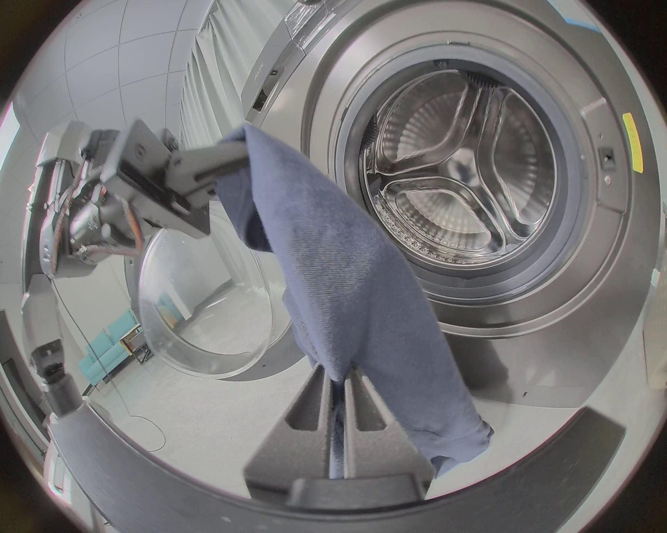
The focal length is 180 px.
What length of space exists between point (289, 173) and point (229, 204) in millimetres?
55

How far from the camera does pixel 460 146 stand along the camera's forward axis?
31.6cm

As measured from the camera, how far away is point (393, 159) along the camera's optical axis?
0.46m

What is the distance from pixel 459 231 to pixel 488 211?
0.315 feet

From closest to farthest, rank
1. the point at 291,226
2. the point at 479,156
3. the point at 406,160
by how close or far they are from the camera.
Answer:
the point at 291,226 < the point at 479,156 < the point at 406,160

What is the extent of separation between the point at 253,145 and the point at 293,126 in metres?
0.25

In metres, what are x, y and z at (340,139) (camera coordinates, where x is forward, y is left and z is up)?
(0.225, -0.008, 0.179)

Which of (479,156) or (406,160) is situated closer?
(479,156)

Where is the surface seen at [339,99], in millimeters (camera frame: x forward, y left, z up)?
(193, -7, 230)

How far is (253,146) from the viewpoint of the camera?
81 mm

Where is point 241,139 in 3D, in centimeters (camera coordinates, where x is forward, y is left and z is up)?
(9.2, 5.9, 8.0)

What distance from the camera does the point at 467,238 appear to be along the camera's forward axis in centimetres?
42.8

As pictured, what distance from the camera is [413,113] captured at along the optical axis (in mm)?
350

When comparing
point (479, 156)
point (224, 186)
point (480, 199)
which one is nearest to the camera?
point (224, 186)

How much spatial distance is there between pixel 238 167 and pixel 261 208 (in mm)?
48

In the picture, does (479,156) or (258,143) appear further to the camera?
(479,156)

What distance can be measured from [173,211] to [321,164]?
9.52 inches

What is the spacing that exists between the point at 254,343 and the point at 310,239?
33.8 cm

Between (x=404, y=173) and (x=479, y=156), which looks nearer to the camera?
(x=479, y=156)

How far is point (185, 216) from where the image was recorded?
0.11 metres

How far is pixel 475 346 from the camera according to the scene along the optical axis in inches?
9.35

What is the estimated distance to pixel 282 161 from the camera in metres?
0.08

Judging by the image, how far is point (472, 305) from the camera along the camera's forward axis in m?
0.22
